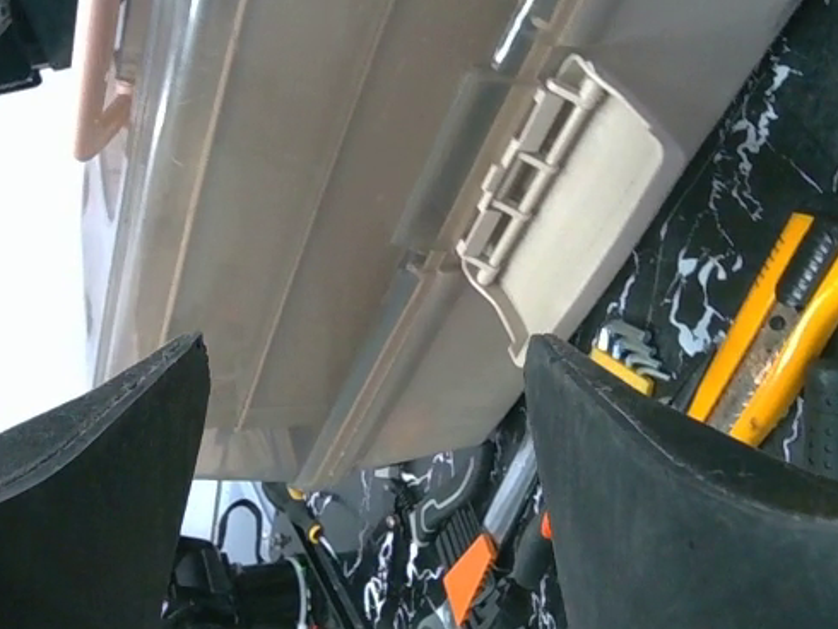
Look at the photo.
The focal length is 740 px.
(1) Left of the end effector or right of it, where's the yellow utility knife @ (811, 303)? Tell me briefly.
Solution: The yellow utility knife @ (811, 303) lies to the gripper's right.
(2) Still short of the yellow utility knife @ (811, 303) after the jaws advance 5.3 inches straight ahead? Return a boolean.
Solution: False
